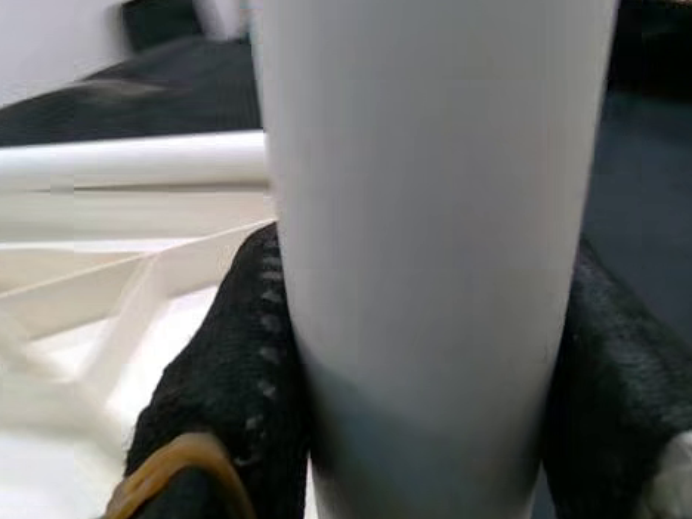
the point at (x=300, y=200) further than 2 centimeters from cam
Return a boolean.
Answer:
True
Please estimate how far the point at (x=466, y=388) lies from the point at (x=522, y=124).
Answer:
It comes to 2.7 centimeters.
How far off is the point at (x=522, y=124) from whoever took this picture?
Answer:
5.2 centimeters from the camera.
